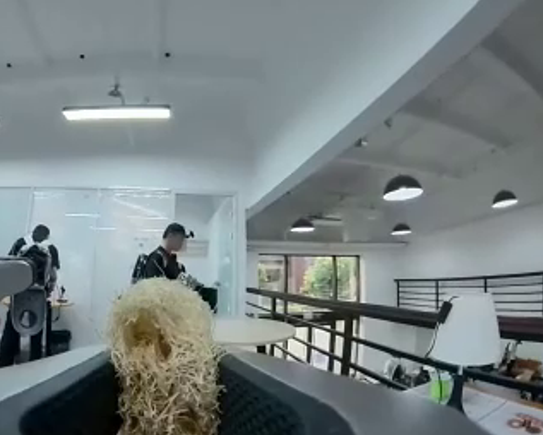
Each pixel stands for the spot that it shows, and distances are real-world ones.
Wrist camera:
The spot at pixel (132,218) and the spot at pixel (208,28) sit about 260.3 centimeters from each other.
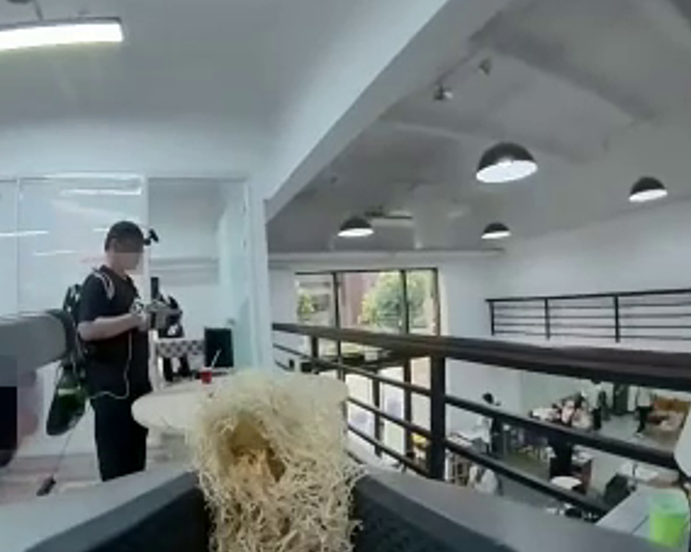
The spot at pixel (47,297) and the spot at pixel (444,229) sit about 568.8 centimeters from each other.
